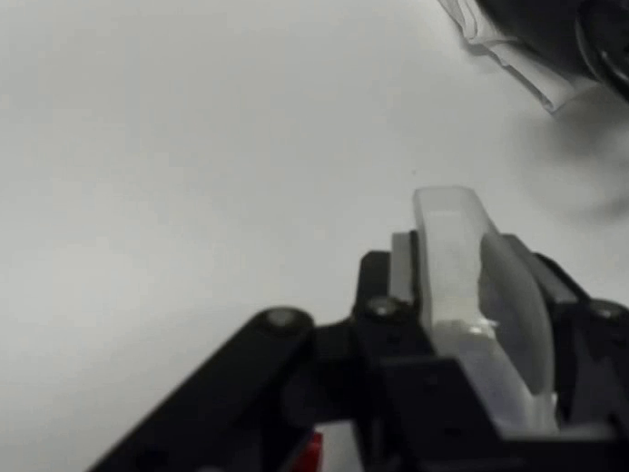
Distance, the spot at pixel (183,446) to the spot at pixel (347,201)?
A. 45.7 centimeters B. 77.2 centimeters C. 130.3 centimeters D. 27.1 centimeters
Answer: D
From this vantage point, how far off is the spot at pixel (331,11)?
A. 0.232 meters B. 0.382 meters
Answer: B
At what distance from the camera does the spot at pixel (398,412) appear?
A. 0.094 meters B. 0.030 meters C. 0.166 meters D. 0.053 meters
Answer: A
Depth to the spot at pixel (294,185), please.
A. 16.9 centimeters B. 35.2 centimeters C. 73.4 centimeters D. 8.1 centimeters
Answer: B
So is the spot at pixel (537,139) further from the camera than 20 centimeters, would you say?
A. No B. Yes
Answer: B
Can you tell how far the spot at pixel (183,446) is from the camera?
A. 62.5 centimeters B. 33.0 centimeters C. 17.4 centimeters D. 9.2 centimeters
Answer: D
